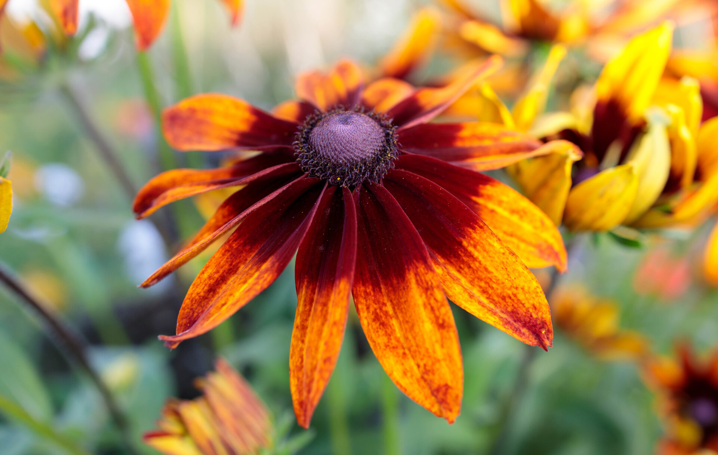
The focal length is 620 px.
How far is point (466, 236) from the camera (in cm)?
11.4
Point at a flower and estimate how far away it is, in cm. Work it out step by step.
Location: (363, 226)
Endpoints: (159, 176), (539, 287)
Size in pixels = √((539 − 159)² + (287 − 176)²) = 396 px
Real size ≈ 7.5 cm
Depth = focal length × real size ÷ size in pixels = 620 × 7.5 ÷ 396 = 11.7 cm
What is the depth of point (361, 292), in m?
0.110
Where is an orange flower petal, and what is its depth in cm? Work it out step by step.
Location: (322, 299)
Endpoints: (302, 424), (339, 187)
Size in pixels = √((339 − 302)² + (424 − 187)²) = 240 px
Real size ≈ 4.1 cm
Depth = focal length × real size ÷ size in pixels = 620 × 4.1 ÷ 240 = 10.6 cm
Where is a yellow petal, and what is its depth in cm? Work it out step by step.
Location: (650, 163)
Endpoints: (637, 218), (661, 110)
Size in pixels = √((661 − 637)² + (218 − 110)²) = 111 px
Real size ≈ 2.3 cm
Depth = focal length × real size ÷ size in pixels = 620 × 2.3 ÷ 111 = 12.8 cm
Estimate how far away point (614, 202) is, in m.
0.127
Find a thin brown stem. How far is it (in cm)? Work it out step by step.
Location: (99, 140)
Endpoints: (63, 84), (134, 197)
Size in pixels = √((134 − 63)² + (197 − 84)²) = 133 px
Real size ≈ 4.1 cm
Depth = focal length × real size ÷ size in pixels = 620 × 4.1 ÷ 133 = 19.1 cm
